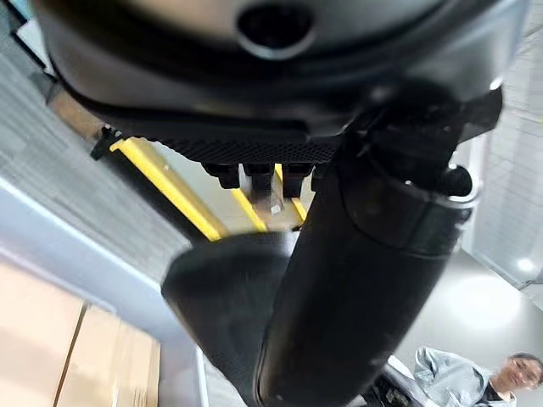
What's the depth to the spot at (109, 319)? 446 millimeters.
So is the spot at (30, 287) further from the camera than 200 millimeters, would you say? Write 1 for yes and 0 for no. 1
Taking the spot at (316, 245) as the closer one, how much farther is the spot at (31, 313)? 269 millimeters.
